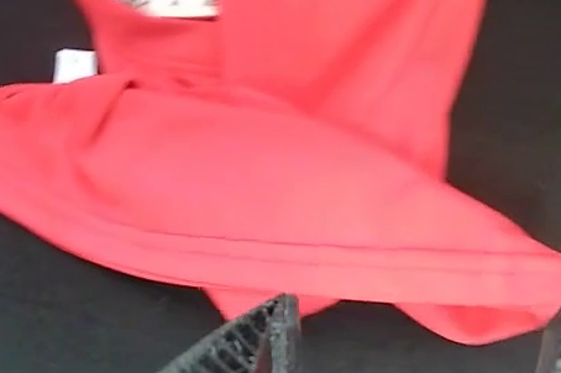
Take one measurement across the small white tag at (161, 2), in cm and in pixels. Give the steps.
Physical size ≈ 4.5 cm
Endpoints: (121, 0), (218, 6)
Size in pixels = sqrt((218 - 121)^2 + (6 - 0)^2) = 97 px
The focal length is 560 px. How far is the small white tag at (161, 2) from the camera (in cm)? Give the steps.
Depth = focal length * physical size / size in pixels = 560 * 4.5 / 97 = 26.0 cm
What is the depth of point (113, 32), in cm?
25.7
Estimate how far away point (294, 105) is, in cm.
24.5
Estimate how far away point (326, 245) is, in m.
0.201
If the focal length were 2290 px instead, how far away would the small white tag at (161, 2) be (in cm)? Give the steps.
Depth = focal length * physical size / size in pixels = 2290 * 4.5 / 97 = 106.2 cm
